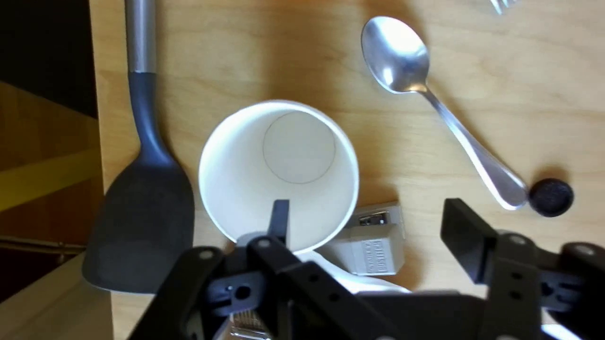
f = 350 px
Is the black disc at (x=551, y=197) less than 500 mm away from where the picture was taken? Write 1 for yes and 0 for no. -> 1
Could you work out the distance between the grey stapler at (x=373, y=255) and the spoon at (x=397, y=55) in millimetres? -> The distance separating the grey stapler at (x=373, y=255) and the spoon at (x=397, y=55) is roughly 148 mm.
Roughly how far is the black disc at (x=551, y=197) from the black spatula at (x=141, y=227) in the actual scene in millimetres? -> Going straight from the black disc at (x=551, y=197) to the black spatula at (x=141, y=227) covers 337 mm.
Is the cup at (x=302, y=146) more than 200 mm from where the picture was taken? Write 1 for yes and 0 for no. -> 1
